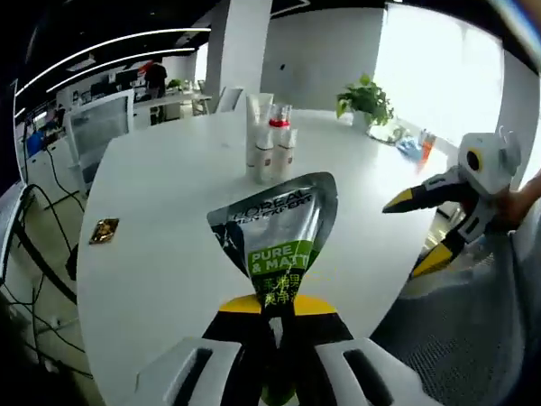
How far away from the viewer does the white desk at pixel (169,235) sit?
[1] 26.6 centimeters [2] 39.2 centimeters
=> [1] 26.6 centimeters
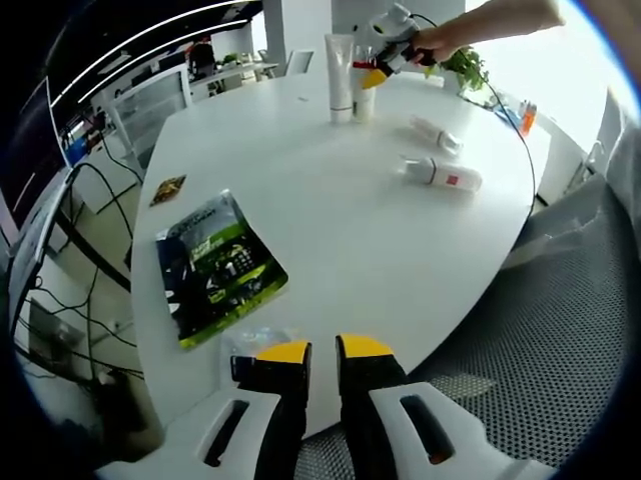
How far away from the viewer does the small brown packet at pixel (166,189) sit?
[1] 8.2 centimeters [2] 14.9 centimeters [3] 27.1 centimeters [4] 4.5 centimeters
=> [3] 27.1 centimeters
